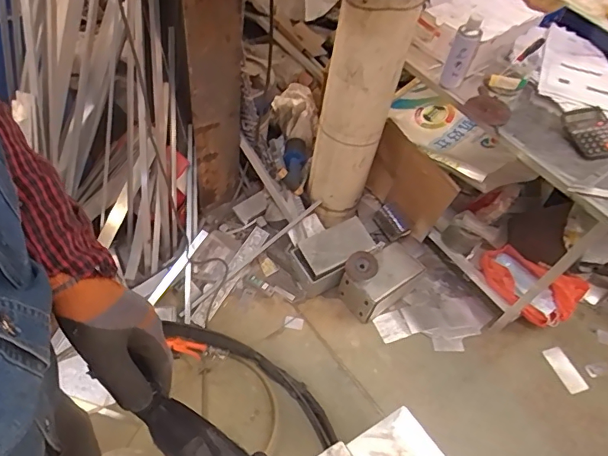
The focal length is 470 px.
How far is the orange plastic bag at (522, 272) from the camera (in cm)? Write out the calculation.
Edges: (479, 259), (579, 304)
Actual span ≈ 35.1 cm
Span in the image = √((579 - 479)² + (304 - 259)²) = 110 px
Depth = focal length × actual span / span in the image = 470 × 35.1 / 110 = 150.0 cm
